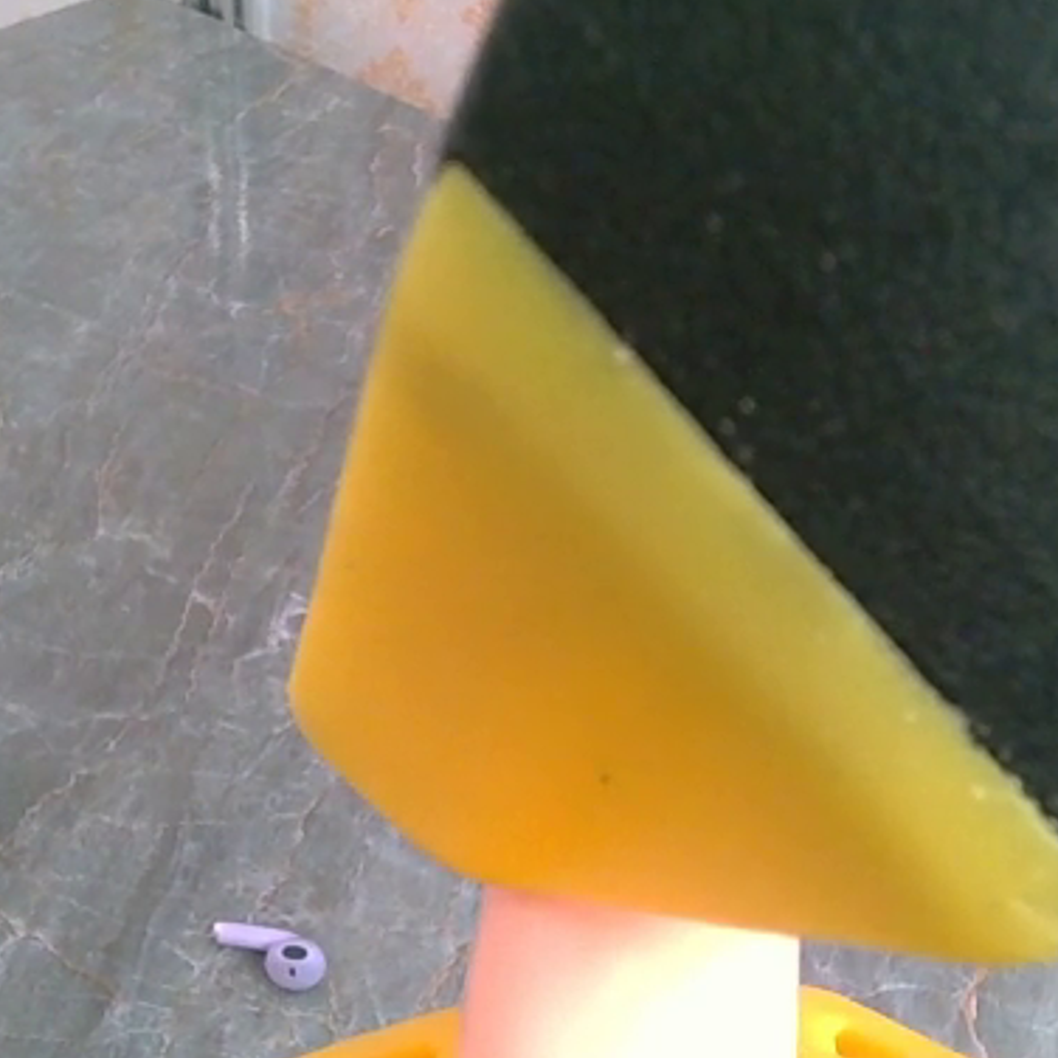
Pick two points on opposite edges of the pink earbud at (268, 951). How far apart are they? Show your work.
Physical span ~ 3.4 cm
Opposite edges: (214, 924), (323, 979)
Apparent span = sqrt((323 - 214)**2 + (979 - 924)**2) = 122 px
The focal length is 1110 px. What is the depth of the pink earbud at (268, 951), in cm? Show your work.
Distance = focal length * physical span / apparent span = 1110 * 3.4 / 122 = 30.9 cm
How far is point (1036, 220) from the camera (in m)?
0.032
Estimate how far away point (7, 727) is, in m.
0.328
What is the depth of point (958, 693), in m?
0.037
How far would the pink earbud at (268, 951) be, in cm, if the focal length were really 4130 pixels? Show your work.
Distance = focal length * physical span / apparent span = 4130 * 3.4 / 122 = 115.1 cm
